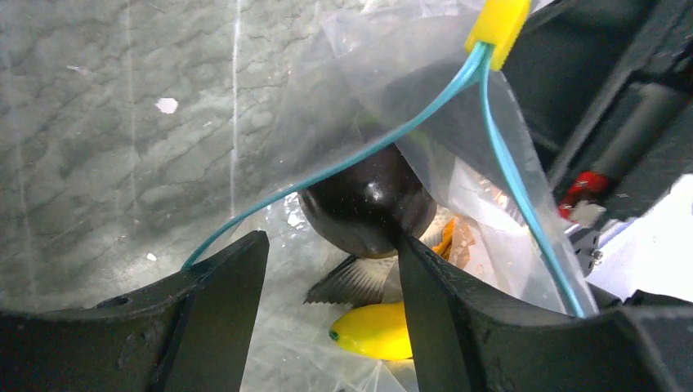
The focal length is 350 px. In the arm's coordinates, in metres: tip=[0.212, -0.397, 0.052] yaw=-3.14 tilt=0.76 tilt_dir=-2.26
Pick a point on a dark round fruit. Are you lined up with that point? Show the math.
Dark round fruit: pixel (371, 203)
Where the gripper would land if it went straight down: (327, 236)
Gap right in the image ≈ 0.011 m
Gap up in the image ≈ 0.017 m
Image right, in the arm's axes = (cos(yaw), sin(yaw)) = (cos(-3.14), sin(-3.14)) = (-1.000, -0.002)
Image up, in the arm's axes = (-sin(yaw), cos(yaw)) = (0.002, -1.000)
Move = gap right × image right + gap up × image up = 0.011 × (-1.000, -0.002) + 0.017 × (0.002, -1.000) = (-0.011, -0.017) m
New position = tip + move = (0.212, -0.397) + (-0.011, -0.017) = (0.201, -0.414) m
Length of the move = √((-0.011)² + (-0.017)²) = 0.02025 m
Lined up (within 0.02 m)? 0.02025 ≥ 0.02, so no
